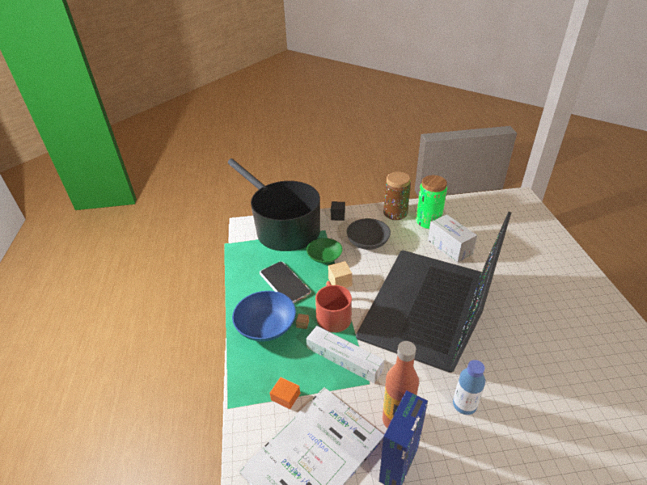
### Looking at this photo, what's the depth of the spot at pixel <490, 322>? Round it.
4 feet

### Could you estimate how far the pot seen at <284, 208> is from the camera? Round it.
5 feet

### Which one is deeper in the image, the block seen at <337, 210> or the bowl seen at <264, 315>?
the block

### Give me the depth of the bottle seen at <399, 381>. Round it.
3 feet

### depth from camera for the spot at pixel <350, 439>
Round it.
3 feet

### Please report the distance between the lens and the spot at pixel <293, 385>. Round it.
3 feet

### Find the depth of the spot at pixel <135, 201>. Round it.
9 feet

